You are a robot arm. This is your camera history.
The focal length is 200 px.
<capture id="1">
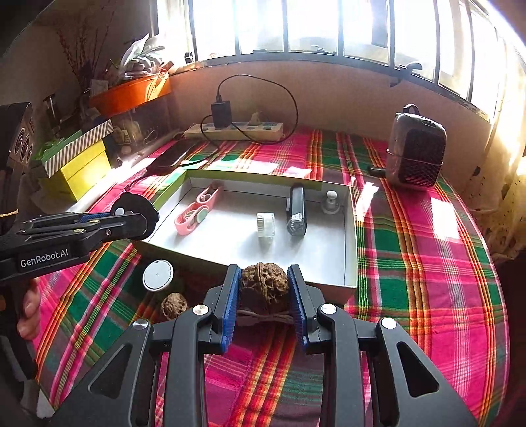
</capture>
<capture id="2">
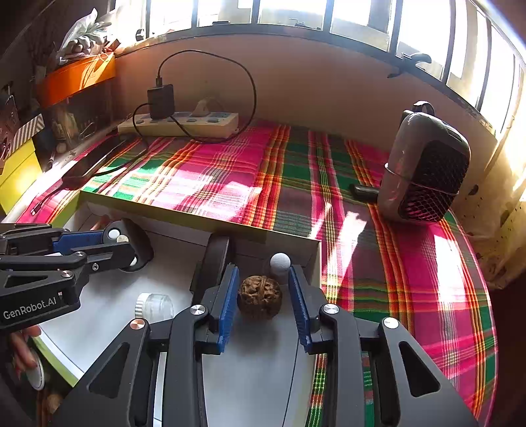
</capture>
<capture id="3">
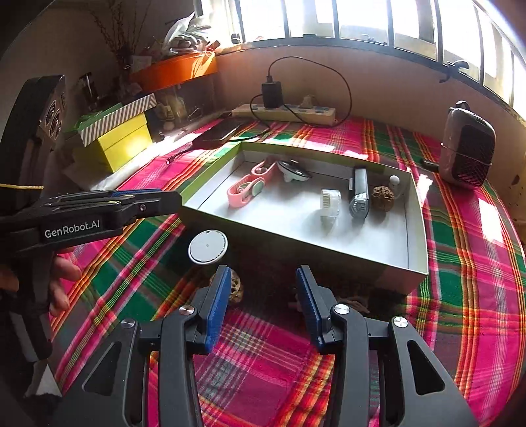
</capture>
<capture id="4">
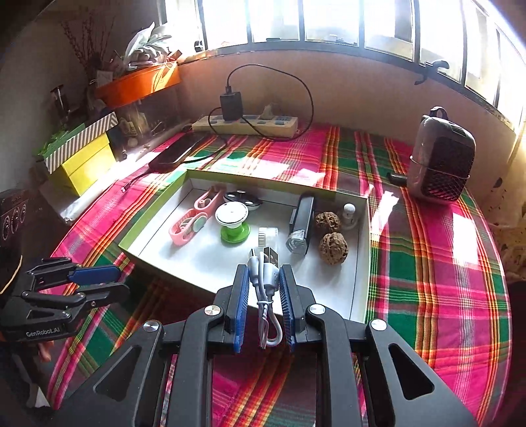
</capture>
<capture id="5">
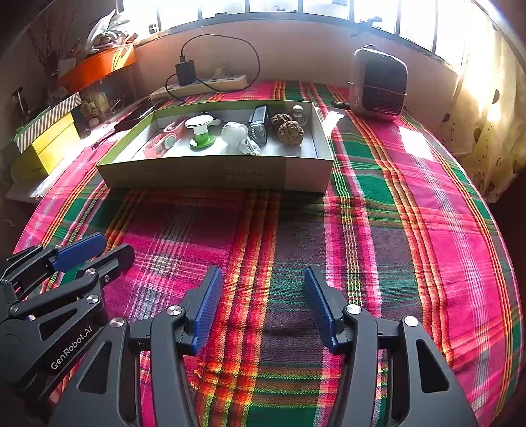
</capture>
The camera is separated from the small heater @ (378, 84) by 9.4 inches.
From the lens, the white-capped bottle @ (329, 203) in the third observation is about 7.4 inches away.
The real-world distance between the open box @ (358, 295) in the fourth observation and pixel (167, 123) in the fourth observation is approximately 25.4 inches.
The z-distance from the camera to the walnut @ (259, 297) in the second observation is 4.5 inches.
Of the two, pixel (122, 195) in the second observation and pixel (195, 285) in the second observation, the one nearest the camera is pixel (195, 285) in the second observation.
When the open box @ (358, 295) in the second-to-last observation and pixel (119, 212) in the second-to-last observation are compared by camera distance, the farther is pixel (119, 212) in the second-to-last observation.
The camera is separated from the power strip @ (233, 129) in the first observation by 17.8 inches.
